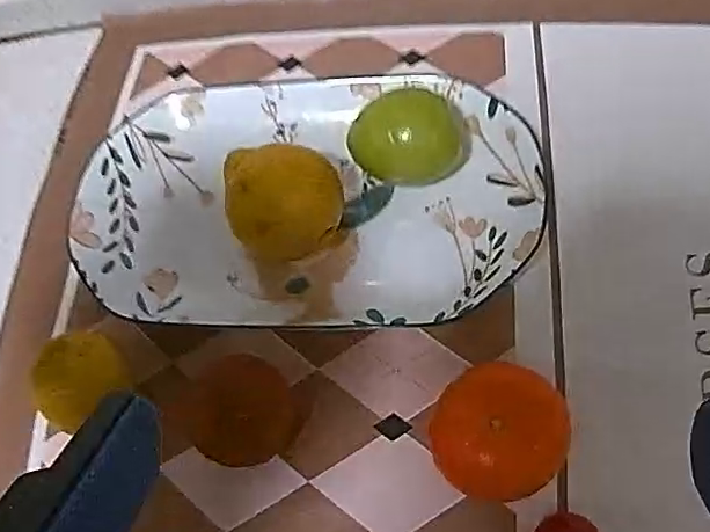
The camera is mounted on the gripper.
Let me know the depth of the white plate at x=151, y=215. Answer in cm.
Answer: About 41.6 cm
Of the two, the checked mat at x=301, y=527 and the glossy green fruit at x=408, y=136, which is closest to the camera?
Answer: The checked mat
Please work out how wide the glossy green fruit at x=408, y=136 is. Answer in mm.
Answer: About 59 mm
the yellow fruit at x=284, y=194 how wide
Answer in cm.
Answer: About 6.0 cm
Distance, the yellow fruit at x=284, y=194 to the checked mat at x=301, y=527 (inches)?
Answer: About 6.6 in
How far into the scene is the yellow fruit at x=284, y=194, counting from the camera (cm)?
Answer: About 35.0 cm
